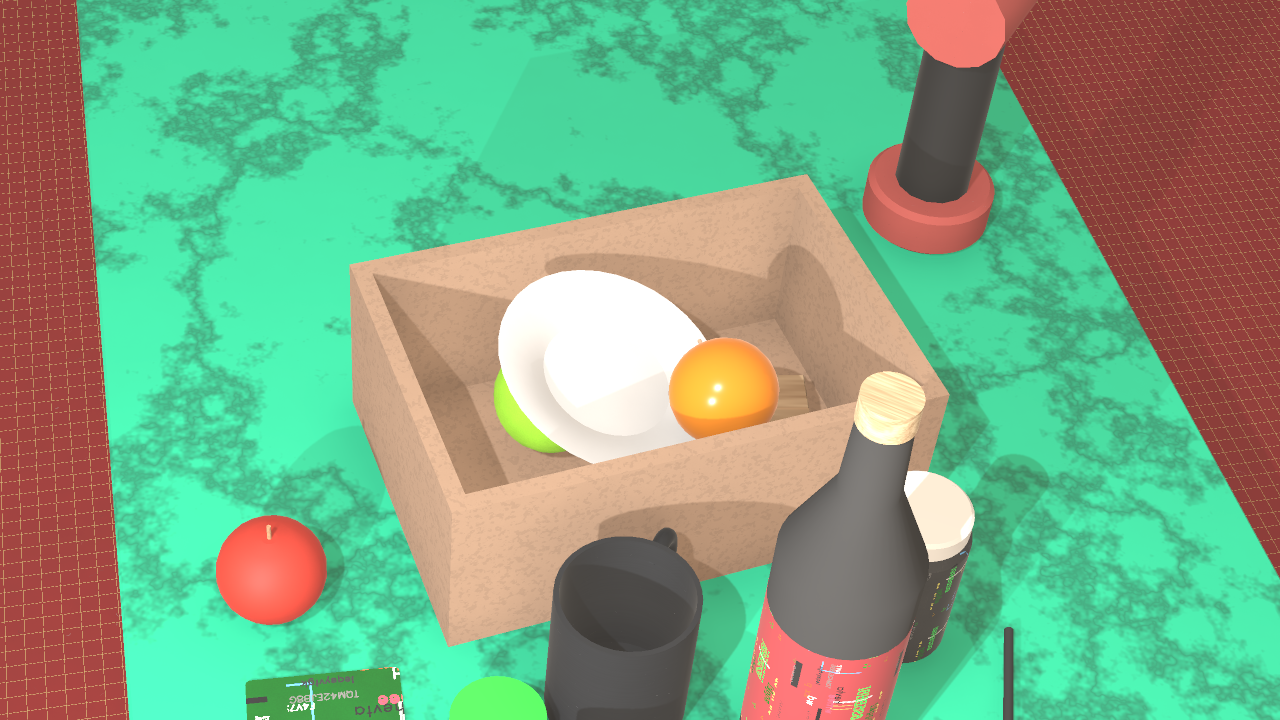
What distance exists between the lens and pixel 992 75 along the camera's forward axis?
136.8 centimetres

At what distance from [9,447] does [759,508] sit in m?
1.185

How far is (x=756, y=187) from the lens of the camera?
130.4 centimetres

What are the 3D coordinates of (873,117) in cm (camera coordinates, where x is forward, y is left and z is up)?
(155.5, -17.6, 18.2)

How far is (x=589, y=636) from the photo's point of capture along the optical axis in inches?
46.61

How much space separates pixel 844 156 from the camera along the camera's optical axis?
1520 mm

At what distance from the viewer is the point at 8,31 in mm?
2613

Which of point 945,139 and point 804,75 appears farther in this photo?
point 804,75

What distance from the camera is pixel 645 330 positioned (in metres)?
1.259

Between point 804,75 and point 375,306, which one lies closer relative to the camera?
point 375,306

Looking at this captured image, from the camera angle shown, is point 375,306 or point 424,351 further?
point 424,351

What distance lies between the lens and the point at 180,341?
133.5 centimetres

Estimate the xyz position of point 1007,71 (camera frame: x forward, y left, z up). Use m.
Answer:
(2.730, -0.485, 0.381)

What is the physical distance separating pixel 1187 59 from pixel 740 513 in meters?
1.791

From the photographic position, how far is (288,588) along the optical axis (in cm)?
115.2

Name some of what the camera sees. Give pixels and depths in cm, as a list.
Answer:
- bottle (845, 576): 98.5 cm

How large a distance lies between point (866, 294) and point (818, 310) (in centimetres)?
7.7

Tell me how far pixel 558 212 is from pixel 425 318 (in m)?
0.214
